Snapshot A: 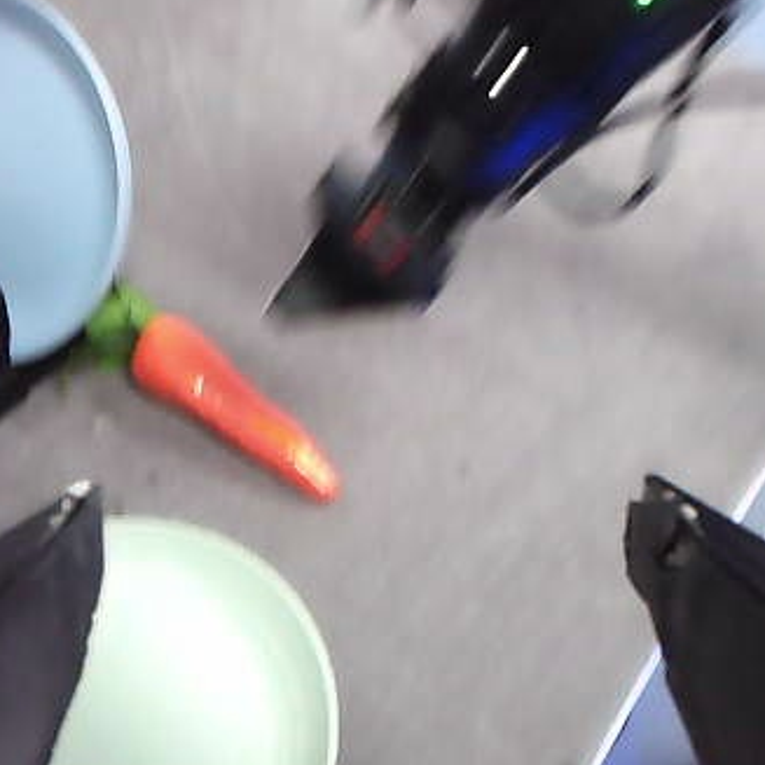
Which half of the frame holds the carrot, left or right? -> left
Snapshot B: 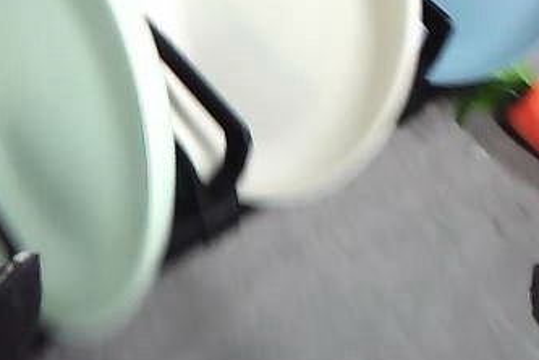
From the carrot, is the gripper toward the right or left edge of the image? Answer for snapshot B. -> left
